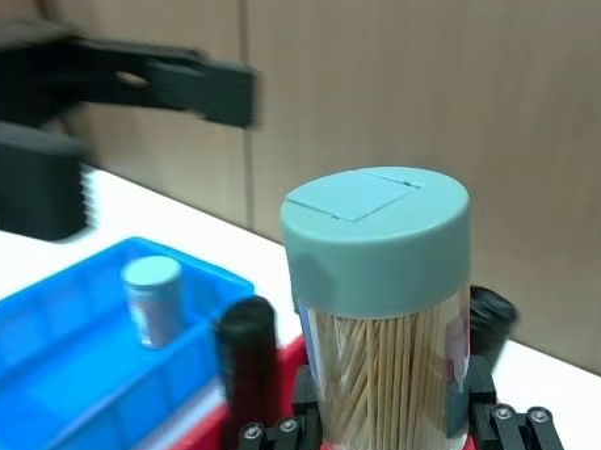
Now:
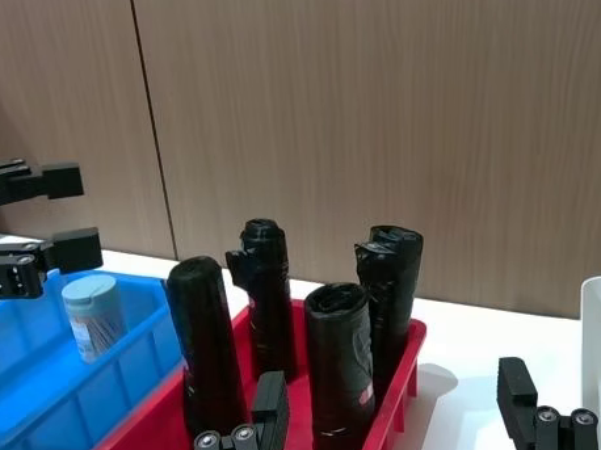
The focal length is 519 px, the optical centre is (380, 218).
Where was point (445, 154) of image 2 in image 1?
[561, 190]
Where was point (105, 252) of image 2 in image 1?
[184, 208]
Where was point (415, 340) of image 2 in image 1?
hidden
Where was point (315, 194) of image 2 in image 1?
hidden
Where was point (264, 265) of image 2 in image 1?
hidden
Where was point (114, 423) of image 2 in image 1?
[154, 427]
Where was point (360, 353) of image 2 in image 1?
out of view
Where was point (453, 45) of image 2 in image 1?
out of view
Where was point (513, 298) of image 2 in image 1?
out of view
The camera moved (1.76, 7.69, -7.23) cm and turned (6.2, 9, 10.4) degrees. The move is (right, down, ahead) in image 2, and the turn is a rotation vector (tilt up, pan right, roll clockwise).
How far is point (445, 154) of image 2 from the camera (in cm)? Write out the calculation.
In image 1: (561, 190)
Lens distortion: small
Without the rotation = (561, 190) rotated by (-6.2, -9, -10.4) degrees = (471, 222)
Shift in y = 222 - 154 = 68 px
Pixels from centre = 222 - 218 = 4 px
Depth = (focal length * move down - pixels from centre * move ahead) / shift = (519 * 7.69 - 4 * (-7.23)) / 68 = (3991.11 - (-28.92)) / 68 = 4020.03 / 68 = 59.1 cm
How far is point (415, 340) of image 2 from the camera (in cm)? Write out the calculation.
In image 1: hidden, so can't triangulate
Estimated depth: about 45.3 cm
